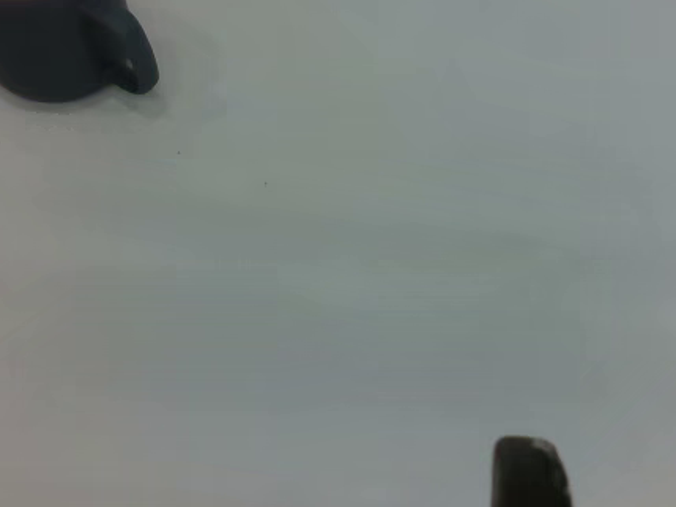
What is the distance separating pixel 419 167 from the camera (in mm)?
581

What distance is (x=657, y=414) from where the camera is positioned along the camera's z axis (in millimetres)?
499

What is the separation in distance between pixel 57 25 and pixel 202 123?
0.334ft

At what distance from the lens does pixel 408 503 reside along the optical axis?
0.476 metres

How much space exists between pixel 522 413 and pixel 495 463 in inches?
1.31

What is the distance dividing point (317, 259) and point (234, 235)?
51 mm

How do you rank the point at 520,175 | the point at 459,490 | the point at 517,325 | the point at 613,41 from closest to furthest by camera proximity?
the point at 459,490, the point at 517,325, the point at 520,175, the point at 613,41

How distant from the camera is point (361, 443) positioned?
0.492 m

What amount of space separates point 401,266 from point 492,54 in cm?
17.5

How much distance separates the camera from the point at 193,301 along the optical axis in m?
0.534

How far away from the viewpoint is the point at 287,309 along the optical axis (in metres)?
0.531

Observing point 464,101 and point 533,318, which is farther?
point 464,101

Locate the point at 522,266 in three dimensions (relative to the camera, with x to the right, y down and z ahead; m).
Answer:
(0.105, 0.008, 0.545)

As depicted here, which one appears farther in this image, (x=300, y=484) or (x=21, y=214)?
(x=21, y=214)

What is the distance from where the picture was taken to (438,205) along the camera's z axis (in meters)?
0.566

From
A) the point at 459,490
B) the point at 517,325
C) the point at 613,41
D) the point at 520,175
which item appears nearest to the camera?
the point at 459,490

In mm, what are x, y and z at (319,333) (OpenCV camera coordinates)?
(-10, 44, 524)

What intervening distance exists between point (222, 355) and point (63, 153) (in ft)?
0.556

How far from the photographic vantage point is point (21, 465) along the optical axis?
1.598ft

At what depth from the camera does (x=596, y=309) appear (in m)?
0.531

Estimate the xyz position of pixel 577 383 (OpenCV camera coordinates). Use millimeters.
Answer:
(127, 69, 508)

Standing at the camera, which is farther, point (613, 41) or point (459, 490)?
point (613, 41)

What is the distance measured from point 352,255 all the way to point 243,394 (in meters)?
0.102
